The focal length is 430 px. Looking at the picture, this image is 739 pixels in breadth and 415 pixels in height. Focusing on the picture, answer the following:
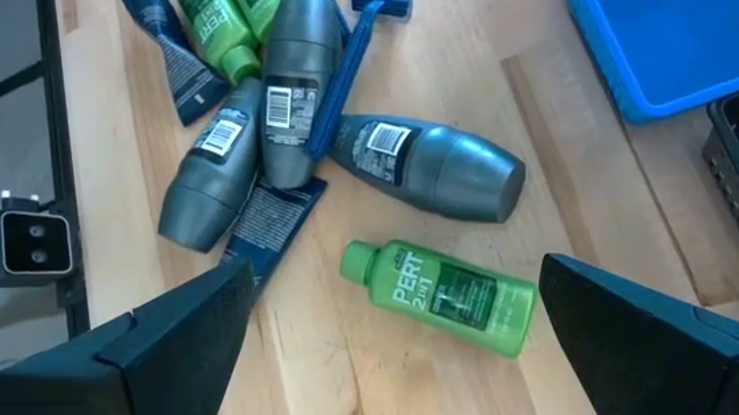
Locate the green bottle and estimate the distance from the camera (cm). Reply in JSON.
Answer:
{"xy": [442, 296], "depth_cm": 21.1}

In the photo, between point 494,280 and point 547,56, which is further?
point 547,56

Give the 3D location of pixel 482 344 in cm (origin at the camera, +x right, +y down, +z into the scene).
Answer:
(5.4, 6.5, 20.6)

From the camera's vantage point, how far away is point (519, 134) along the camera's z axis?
0.239 metres

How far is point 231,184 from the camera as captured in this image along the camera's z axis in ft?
0.837

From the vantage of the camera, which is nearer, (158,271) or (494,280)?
(494,280)

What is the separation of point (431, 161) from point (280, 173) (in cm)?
9.4

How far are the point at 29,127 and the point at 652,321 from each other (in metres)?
1.997

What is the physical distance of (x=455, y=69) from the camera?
255 mm

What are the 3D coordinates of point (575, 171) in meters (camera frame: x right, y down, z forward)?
(0.108, -0.019, 0.227)

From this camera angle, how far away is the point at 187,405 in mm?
74

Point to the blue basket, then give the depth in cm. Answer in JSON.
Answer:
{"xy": [681, 29], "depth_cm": 22.1}

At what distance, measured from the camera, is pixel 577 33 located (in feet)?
0.779

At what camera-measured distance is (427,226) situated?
24.6cm

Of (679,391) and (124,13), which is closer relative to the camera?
(679,391)

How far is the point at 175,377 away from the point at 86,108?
0.349m

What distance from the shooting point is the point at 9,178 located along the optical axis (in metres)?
1.557

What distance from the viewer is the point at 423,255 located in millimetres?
221

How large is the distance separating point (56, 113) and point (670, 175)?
0.434m
